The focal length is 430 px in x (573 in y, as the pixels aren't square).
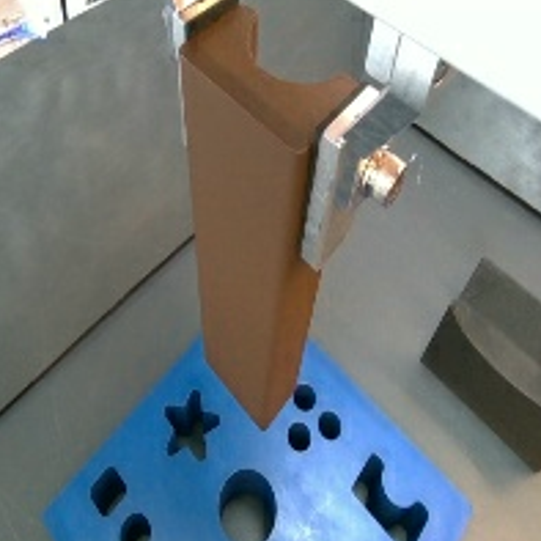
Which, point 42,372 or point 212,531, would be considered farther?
point 42,372

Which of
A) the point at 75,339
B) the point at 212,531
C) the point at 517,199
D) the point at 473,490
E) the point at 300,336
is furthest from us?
the point at 517,199

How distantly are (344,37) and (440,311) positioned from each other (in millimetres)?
322

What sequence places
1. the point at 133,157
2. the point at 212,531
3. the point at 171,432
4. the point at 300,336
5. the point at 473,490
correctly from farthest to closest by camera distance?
the point at 133,157
the point at 473,490
the point at 171,432
the point at 212,531
the point at 300,336

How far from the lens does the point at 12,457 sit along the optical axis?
1.209ft

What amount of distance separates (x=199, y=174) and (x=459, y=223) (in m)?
0.461

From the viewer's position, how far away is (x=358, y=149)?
11.4cm

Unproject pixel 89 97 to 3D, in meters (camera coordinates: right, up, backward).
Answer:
(-0.182, 0.130, -0.415)

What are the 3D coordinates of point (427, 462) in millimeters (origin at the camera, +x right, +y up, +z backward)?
(122, -113, -348)

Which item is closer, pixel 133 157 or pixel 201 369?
pixel 201 369

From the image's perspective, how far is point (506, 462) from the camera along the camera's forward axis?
15.93 inches

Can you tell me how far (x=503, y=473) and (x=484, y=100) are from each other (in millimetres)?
329

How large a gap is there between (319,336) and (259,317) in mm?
290

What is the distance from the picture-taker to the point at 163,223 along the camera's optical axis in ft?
1.535

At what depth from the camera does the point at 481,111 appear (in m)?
0.549

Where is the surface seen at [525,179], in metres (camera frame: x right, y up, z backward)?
(0.309, 0.083, -0.546)

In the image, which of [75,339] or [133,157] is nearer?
[75,339]

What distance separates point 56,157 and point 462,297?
0.431m

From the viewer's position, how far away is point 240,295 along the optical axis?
17.2 cm

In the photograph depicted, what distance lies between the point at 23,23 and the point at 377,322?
1.906ft

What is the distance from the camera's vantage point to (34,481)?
360 millimetres

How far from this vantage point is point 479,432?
0.416 m

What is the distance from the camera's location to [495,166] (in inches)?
22.16
